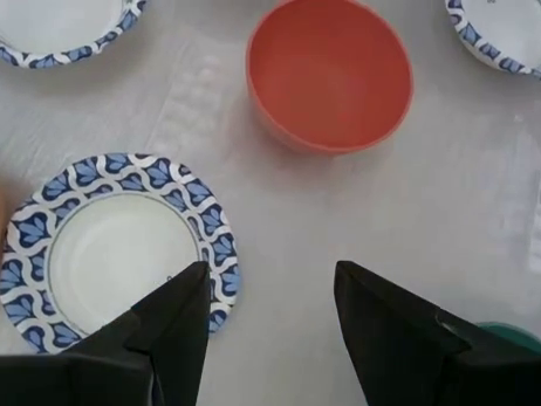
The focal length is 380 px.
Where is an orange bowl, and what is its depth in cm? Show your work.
Location: (329, 66)
Opposite edges: (247, 76), (411, 76)
Span in pixels = 411 − 247 = 164 px
Physical span ≈ 15.3 cm
Depth = focal length × physical span ÷ span in pixels = 380 × 15.3 ÷ 164 = 35.5 cm
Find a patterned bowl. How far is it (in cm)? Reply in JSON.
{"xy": [40, 33], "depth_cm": 37.7}
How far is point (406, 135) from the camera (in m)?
0.430
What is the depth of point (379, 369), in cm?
7.9
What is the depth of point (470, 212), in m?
0.424
